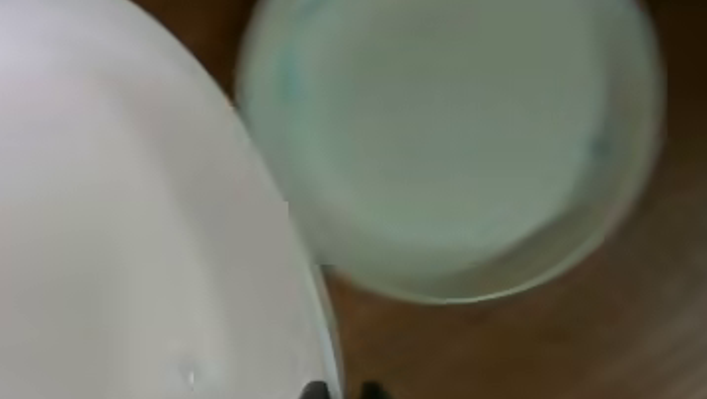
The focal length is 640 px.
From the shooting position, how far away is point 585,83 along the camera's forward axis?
0.31 meters

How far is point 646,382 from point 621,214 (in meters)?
0.08

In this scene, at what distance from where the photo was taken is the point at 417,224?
308 mm

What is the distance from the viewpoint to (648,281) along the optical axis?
1.018 ft

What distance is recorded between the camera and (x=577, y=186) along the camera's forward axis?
30.7 centimetres

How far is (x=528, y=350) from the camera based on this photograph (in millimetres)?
312

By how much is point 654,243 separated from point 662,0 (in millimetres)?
118

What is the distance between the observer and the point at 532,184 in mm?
308

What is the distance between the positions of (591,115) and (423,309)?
0.12 m

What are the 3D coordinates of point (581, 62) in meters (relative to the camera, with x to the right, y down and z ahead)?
(0.110, -0.066, 0.306)

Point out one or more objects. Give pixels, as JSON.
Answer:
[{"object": "white plate", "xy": [16, 279]}]

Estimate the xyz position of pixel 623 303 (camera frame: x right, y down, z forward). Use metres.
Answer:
(0.130, 0.050, 0.311)

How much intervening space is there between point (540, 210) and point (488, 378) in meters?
0.09

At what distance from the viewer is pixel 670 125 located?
1.013 ft

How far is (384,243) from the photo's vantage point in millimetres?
309
